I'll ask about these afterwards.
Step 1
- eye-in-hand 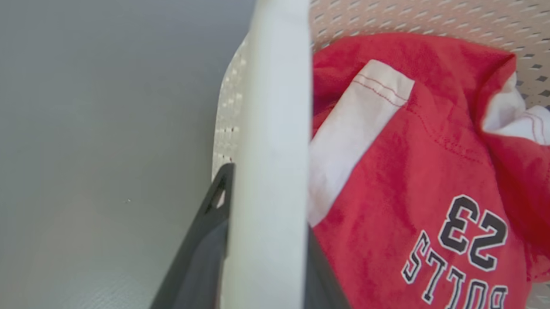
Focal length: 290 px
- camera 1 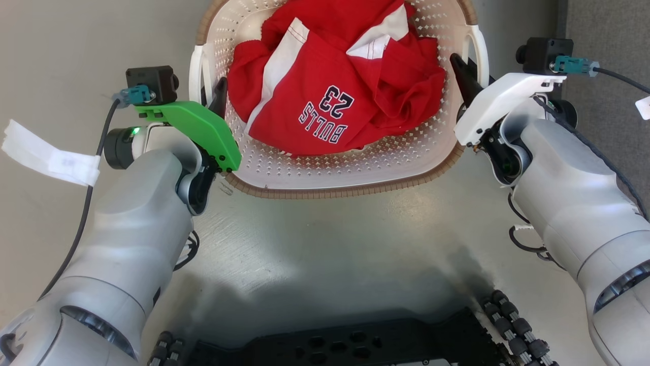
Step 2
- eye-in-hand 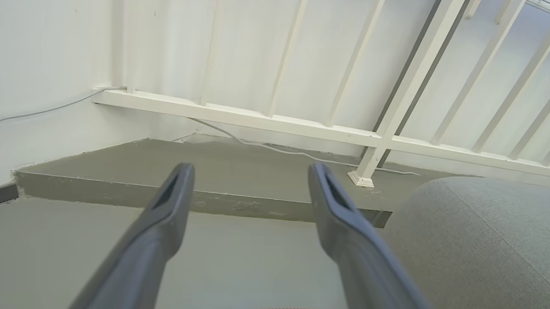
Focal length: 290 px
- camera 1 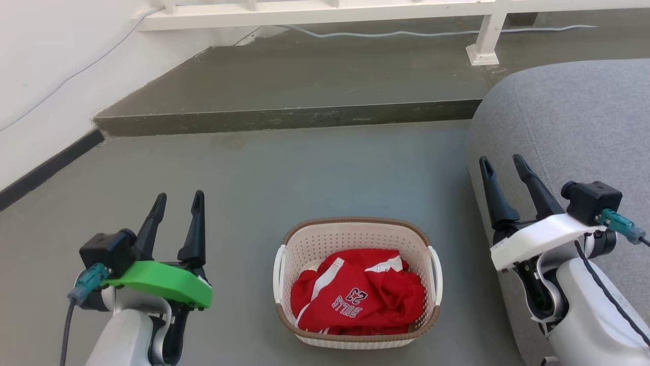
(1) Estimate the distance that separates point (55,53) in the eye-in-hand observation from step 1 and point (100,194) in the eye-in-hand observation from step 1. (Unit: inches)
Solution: about 3.6 inches
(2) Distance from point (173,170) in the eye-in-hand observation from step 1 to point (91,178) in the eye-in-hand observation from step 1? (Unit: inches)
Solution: about 2.0 inches
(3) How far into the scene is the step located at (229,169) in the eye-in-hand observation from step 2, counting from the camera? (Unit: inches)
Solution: about 31.7 inches
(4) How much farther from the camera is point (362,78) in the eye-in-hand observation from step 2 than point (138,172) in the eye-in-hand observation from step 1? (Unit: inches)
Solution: 31.0 inches
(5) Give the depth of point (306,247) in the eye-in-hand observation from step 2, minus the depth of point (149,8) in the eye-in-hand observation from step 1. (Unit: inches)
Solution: 21.6 inches
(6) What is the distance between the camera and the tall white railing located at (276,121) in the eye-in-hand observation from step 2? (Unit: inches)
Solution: about 29.9 inches
